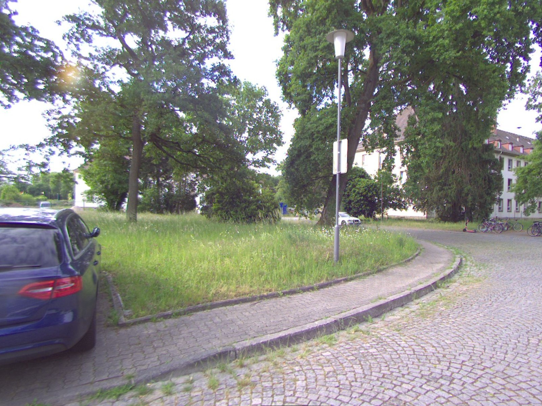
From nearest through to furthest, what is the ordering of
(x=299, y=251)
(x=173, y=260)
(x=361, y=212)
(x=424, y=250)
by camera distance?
(x=173, y=260) → (x=299, y=251) → (x=424, y=250) → (x=361, y=212)

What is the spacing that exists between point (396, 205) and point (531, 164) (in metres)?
16.6

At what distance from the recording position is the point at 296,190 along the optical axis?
77.7 ft

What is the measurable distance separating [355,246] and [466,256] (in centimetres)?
486

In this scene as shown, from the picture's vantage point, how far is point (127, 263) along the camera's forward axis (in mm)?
7259

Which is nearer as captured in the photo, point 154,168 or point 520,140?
point 154,168

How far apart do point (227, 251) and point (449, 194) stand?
30891 mm

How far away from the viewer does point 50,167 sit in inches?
679

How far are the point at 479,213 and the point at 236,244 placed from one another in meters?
32.8

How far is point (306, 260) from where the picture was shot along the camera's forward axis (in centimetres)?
723

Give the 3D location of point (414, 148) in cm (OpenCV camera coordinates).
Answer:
(732, -266, 1651)

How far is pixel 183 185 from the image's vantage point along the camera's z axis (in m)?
42.9

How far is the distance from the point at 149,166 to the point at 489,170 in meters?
40.8

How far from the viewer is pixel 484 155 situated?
1222 inches

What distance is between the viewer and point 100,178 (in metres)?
42.5

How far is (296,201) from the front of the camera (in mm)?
25026

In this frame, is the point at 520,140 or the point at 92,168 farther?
the point at 520,140

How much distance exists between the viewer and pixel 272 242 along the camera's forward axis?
7792 mm

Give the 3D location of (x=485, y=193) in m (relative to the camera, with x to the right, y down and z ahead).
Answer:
(21.09, -0.95, 31.32)

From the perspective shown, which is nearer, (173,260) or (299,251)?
(173,260)

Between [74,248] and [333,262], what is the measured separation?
5.24m

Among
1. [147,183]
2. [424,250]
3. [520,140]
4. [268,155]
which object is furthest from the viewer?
[520,140]

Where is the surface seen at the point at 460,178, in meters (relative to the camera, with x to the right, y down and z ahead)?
(18.78, -2.35, 31.89)
